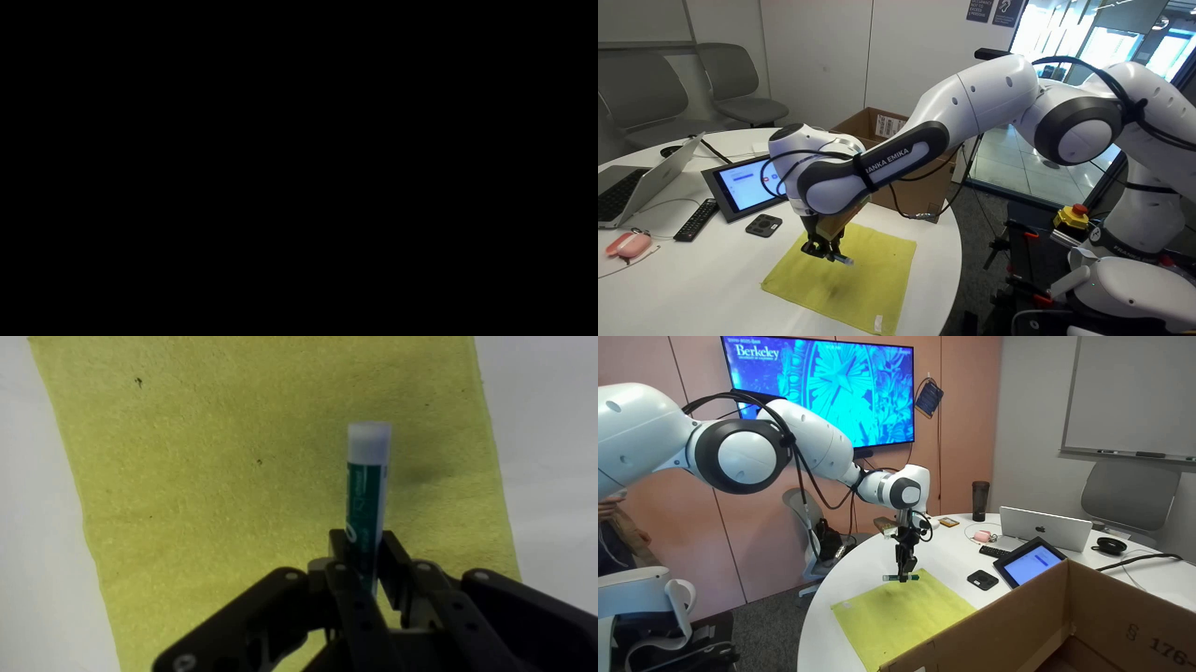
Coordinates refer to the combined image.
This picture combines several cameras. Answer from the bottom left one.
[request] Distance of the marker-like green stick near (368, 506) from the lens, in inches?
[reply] 6
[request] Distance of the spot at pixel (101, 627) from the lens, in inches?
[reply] 12
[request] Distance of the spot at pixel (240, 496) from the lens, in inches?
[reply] 10
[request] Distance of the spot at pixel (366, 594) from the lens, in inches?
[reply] 4
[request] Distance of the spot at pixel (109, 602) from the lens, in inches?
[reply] 11
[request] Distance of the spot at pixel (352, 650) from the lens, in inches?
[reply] 3
